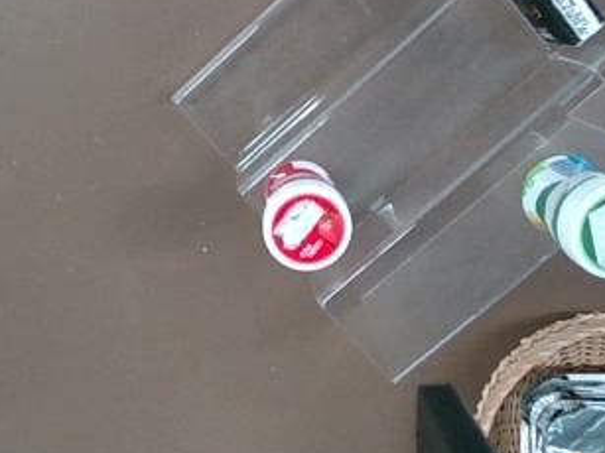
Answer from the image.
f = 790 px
> What is the depth value of the surface at <186, 4>?
[A] 1274 mm
[B] 2740 mm
[C] 593 mm
[D] 276 mm
[C]
> How much distance lies between the surface at <308, 347> and the surface at <564, 345>, point to point?
[A] 205 mm
[B] 68 mm
[C] 118 mm
[A]
> How far is the surface at <367, 223> located from the surface at <172, 176>?
[A] 258 mm
[B] 413 mm
[C] 161 mm
[D] 662 mm
[C]
